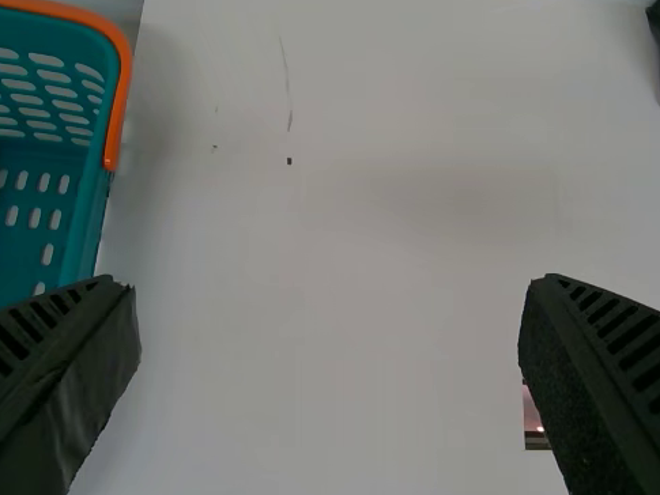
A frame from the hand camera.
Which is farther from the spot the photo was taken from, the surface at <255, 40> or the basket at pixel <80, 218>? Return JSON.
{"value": "surface at <255, 40>"}

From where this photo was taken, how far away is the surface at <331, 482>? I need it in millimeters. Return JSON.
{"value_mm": 358}

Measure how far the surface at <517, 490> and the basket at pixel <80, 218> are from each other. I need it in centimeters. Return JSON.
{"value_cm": 34.7}

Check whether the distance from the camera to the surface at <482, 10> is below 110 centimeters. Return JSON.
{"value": true}

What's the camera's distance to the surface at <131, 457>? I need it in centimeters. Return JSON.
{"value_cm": 34.8}

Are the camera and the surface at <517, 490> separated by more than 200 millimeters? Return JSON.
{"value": true}

